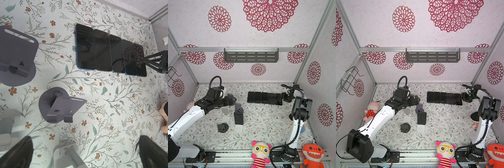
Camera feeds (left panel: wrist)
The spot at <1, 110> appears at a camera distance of 24.7 centimeters.
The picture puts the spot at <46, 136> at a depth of 28.1 centimeters.
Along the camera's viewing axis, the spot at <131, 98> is 44.9 centimeters out.
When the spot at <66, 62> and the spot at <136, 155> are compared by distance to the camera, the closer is the spot at <66, 62>.
